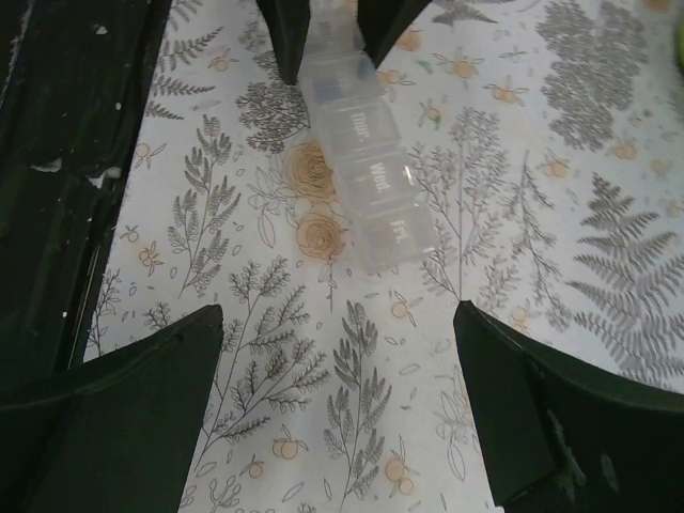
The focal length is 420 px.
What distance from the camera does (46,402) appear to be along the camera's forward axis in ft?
0.22

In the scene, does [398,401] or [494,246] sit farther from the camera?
[494,246]

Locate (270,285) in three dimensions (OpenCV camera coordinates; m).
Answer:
(-0.041, 0.014, 0.241)

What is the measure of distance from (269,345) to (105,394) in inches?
6.28

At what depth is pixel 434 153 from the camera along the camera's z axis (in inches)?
10.70

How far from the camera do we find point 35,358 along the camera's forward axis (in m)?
0.22

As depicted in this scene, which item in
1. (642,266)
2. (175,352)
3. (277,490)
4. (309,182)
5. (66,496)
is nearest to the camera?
(66,496)

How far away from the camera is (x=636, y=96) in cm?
30.5

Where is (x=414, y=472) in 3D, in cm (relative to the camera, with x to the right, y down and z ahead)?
(4.0, 11.8, 23.3)

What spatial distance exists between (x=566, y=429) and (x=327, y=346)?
0.564 ft

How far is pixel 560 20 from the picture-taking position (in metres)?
0.31

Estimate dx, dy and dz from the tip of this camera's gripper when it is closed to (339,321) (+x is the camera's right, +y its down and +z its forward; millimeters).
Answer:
(0, 15, 94)

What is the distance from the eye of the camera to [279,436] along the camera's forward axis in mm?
227

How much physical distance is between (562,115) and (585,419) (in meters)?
0.28

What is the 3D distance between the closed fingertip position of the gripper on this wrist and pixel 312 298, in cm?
9.5

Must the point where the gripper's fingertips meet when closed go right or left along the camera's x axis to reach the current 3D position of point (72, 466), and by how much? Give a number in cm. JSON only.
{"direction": "left", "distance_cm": 4.3}

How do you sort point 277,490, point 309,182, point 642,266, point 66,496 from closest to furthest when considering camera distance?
point 66,496, point 277,490, point 309,182, point 642,266

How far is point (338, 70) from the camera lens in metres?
0.22

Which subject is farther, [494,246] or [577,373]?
[494,246]

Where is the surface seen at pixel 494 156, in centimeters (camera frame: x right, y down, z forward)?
(10.1, -6.9, 27.8)

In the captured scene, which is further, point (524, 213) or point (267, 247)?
point (524, 213)

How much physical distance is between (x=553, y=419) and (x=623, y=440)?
0.02 m

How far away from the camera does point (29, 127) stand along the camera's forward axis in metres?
0.24

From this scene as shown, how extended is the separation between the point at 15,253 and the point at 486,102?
30.2 centimetres

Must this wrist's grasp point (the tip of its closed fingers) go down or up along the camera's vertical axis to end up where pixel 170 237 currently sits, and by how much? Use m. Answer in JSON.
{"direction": "up", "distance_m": 0.032}

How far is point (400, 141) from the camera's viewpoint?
221mm

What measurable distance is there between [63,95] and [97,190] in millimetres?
63
